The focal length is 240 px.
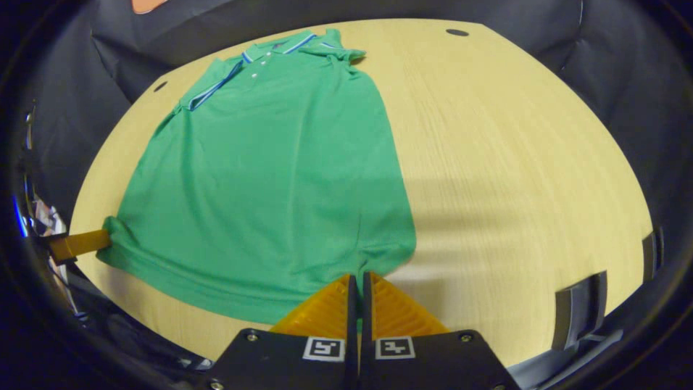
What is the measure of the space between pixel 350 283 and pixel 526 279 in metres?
0.136

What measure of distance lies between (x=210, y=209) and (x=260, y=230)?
0.223 ft

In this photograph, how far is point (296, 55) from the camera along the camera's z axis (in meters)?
0.361

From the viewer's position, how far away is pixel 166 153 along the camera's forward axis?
268mm

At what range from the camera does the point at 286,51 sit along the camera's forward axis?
0.381 metres

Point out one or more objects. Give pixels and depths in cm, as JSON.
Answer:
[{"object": "shirt", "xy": [269, 159], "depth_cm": 22.9}, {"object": "table", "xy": [517, 151], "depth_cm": 18.8}]

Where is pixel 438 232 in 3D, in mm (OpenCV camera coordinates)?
(69, 33, 166)

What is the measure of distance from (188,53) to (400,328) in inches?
36.19

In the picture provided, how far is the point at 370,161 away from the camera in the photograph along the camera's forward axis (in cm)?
20.9

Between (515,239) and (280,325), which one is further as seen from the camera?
(515,239)

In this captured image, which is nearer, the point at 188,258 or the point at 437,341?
the point at 437,341

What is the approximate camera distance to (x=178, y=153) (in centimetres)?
25.9

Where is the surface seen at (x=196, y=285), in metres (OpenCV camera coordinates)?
(-0.138, 0.097, 0.168)

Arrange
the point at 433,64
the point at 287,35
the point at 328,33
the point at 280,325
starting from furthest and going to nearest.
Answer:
the point at 287,35 > the point at 328,33 > the point at 433,64 > the point at 280,325

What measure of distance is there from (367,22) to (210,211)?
2.001 feet

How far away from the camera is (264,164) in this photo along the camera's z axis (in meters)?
0.227

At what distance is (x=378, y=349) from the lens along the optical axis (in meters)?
0.065

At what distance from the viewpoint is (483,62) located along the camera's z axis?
277 mm
